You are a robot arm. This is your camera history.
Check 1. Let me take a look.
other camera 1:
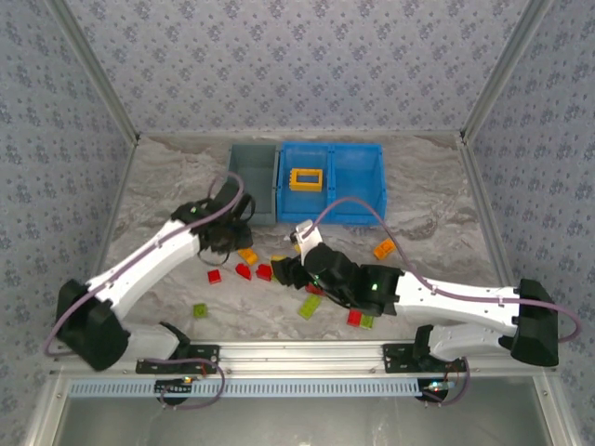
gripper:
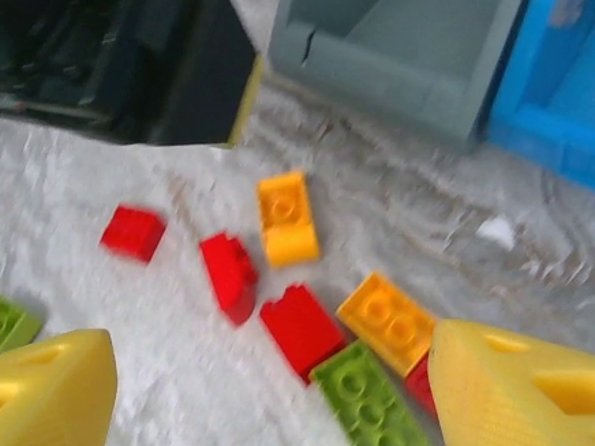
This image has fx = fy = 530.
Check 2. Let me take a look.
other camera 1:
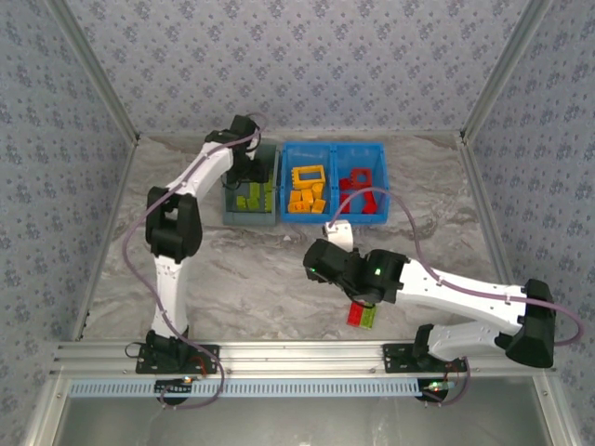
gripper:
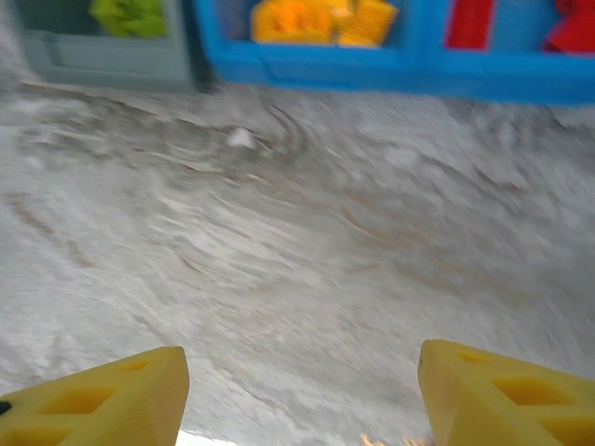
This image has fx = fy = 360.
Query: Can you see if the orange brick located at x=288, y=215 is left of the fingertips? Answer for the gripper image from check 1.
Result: No
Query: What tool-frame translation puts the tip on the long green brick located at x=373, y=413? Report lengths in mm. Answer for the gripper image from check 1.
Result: Right 52 mm, down 155 mm, forward 108 mm
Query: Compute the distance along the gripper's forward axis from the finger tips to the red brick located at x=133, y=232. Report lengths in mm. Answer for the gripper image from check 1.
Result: 227 mm
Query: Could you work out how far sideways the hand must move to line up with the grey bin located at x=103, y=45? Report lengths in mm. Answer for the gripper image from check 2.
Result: Left 153 mm
